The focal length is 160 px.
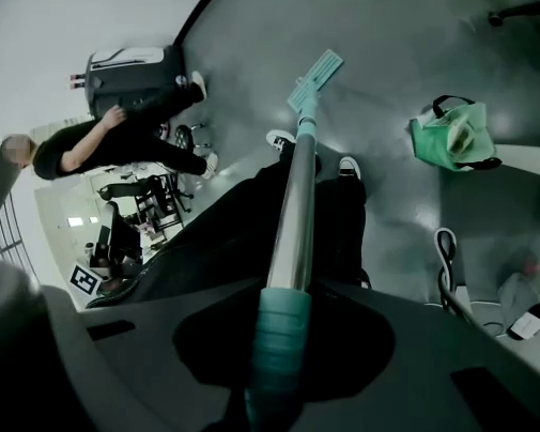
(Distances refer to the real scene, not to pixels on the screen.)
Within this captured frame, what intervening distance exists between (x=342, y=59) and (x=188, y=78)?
1.628 metres

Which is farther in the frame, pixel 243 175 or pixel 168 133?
pixel 168 133

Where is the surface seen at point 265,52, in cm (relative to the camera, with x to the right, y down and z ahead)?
(-5.8, -99.0, 70.8)

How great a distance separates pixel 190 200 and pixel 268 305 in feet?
7.812

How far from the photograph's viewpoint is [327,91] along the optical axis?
609mm

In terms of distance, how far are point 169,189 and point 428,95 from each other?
2.812 metres

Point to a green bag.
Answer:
(454, 132)

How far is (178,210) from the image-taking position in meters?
2.548

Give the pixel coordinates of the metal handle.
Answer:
[294,204]

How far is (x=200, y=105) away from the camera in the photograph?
1303 millimetres

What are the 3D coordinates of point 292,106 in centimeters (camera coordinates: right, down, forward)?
(11.1, -59.5, 75.4)

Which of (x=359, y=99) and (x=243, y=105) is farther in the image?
(x=243, y=105)

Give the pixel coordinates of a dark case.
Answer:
(134,76)

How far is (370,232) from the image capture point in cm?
74.2

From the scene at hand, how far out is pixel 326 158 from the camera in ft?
2.489

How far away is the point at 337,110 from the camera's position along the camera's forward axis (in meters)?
0.624

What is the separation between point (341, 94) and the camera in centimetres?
57.7

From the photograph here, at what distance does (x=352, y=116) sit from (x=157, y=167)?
3012 mm

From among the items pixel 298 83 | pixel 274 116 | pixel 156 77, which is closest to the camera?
pixel 298 83

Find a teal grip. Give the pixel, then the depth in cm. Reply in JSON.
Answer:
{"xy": [279, 333], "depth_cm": 7.9}

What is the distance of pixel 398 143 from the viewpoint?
0.512 meters
